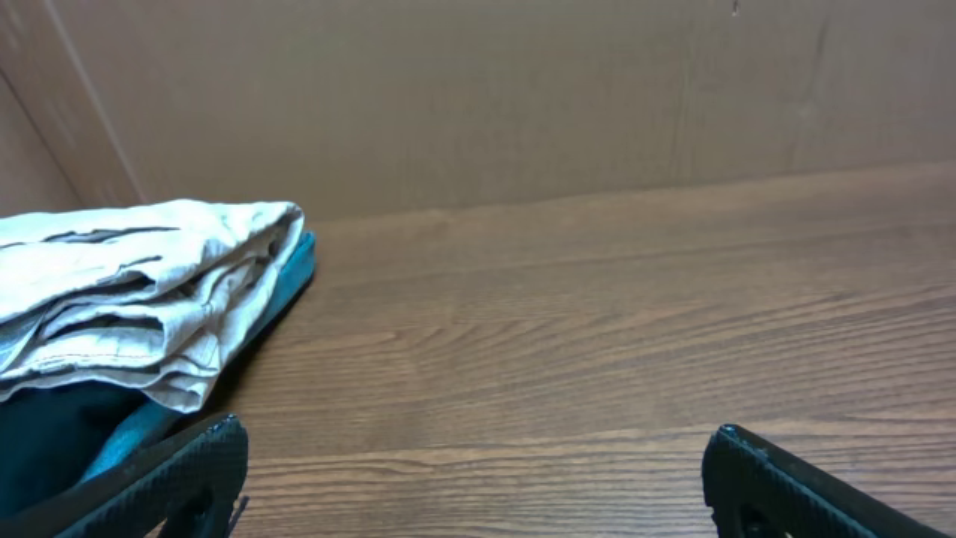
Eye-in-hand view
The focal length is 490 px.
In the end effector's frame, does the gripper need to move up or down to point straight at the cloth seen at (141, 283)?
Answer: Down
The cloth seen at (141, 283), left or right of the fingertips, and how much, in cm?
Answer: Left by 19.9 cm
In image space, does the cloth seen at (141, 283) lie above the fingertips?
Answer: Yes
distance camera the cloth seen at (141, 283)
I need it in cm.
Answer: 28.2 cm
